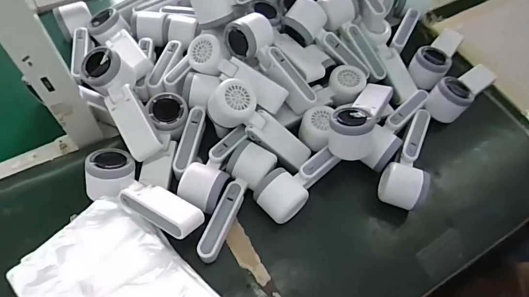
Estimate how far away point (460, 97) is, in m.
0.584
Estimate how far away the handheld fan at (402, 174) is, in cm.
54.1
